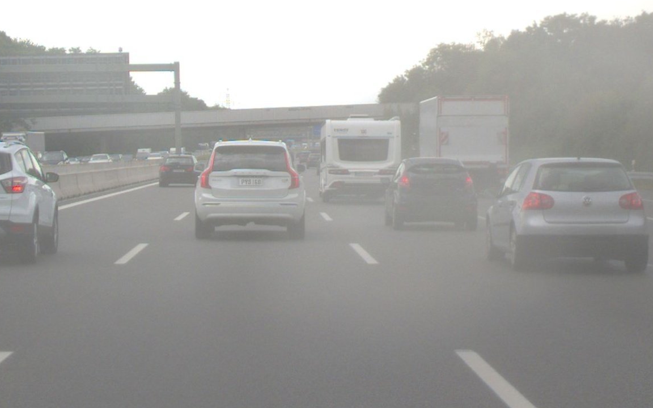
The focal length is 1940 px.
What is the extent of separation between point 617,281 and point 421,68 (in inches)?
1717

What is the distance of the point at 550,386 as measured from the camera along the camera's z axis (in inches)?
512

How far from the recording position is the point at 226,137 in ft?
106

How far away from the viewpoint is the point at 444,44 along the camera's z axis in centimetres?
6674

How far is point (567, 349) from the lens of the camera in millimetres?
15181

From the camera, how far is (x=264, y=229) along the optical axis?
32229 millimetres

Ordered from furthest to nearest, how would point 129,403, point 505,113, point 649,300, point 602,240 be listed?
point 505,113
point 602,240
point 649,300
point 129,403

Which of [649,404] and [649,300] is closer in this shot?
[649,404]

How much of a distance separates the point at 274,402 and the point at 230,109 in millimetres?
20617

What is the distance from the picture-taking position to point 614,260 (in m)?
23.6

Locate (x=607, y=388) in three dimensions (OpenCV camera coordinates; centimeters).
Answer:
(183, 119, 1268)

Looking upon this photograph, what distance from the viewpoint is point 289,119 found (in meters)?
32.3

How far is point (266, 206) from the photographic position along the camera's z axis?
106 feet

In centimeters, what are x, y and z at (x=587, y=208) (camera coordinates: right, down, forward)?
(316, 5, 2362)

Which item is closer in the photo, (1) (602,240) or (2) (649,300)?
(2) (649,300)

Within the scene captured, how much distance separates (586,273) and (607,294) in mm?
2644

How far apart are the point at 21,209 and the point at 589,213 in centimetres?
704

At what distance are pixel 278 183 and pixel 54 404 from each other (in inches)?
802

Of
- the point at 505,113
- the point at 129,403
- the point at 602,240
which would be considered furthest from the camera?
the point at 505,113

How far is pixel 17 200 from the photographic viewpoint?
24.2 meters

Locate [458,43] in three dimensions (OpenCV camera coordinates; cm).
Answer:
(455, -548, 6681)

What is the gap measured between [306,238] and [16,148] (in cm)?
846

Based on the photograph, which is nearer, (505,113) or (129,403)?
(129,403)
